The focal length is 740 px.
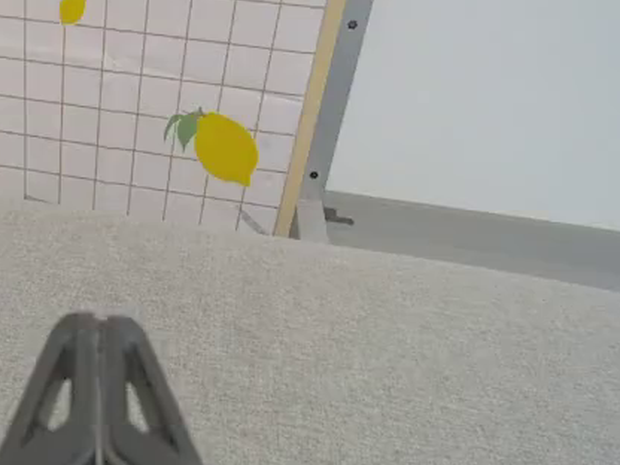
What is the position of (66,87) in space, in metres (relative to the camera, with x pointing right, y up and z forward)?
(-0.294, 0.184, 0.890)

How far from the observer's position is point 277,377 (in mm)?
343

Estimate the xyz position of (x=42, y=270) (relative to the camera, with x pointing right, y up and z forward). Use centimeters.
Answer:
(-13.7, -2.0, 37.3)

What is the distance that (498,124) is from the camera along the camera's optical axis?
1.14 metres

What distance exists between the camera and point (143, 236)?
1.419 feet

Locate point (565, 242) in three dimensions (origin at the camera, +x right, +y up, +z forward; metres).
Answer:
(0.357, -0.017, 1.239)

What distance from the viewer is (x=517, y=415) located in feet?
1.20

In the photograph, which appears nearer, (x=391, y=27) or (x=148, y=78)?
(x=148, y=78)

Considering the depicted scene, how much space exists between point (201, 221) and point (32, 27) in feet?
1.07

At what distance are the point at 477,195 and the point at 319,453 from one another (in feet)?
3.03

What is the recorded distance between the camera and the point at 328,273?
442 mm

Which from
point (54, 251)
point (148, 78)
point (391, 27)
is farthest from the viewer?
point (391, 27)

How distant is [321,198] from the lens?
3.803 ft

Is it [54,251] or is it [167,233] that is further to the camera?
[167,233]

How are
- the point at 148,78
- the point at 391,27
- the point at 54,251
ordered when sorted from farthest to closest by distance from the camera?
the point at 391,27
the point at 148,78
the point at 54,251

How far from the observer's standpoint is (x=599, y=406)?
38.8 centimetres

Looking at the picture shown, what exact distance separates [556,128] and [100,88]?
0.62 meters

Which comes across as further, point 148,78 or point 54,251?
point 148,78

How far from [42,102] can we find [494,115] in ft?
2.01

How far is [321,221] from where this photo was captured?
107.7cm

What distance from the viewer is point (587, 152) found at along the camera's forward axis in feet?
3.82

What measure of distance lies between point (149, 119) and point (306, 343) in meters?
0.61

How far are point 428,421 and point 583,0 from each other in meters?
0.85
